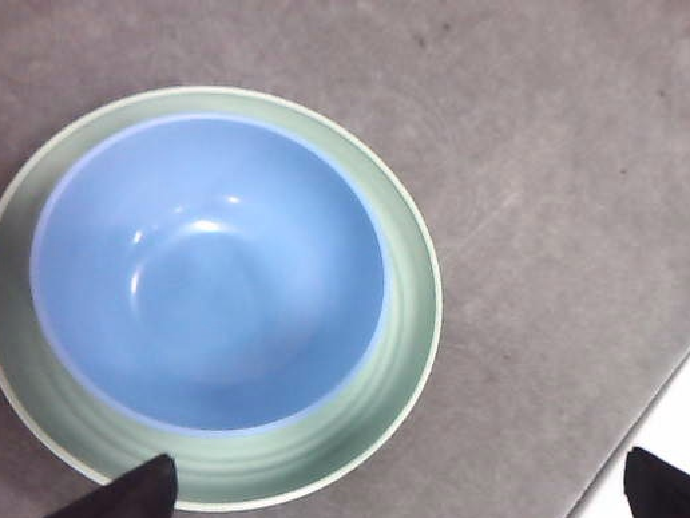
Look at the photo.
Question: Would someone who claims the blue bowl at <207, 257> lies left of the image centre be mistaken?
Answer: no

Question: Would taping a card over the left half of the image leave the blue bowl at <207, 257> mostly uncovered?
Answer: no

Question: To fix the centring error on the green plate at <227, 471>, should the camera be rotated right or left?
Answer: left

